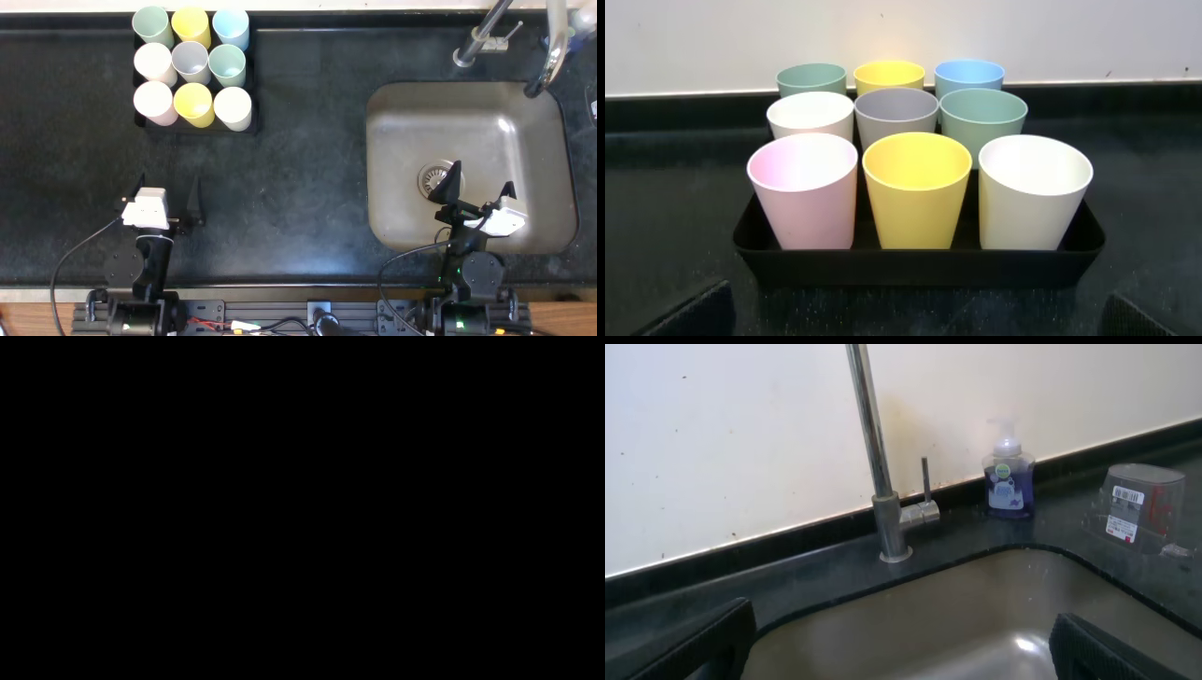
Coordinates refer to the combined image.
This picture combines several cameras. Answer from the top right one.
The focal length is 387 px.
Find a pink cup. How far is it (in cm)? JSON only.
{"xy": [804, 191], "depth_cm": 23.8}
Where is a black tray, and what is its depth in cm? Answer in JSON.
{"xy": [917, 265], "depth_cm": 27.5}
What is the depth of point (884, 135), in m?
0.324
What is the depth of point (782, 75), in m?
0.403
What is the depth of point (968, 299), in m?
0.278
